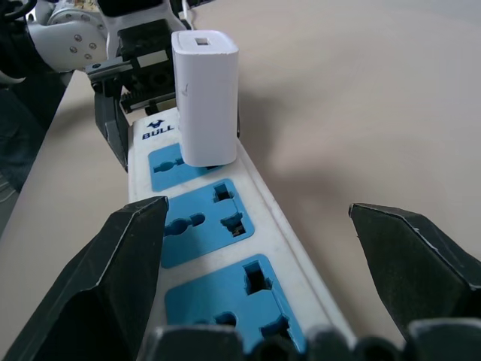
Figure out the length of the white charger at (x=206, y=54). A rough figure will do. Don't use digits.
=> Six centimetres
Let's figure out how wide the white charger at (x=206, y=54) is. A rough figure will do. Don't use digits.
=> Two centimetres
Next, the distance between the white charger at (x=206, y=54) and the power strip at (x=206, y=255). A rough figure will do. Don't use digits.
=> Seven centimetres
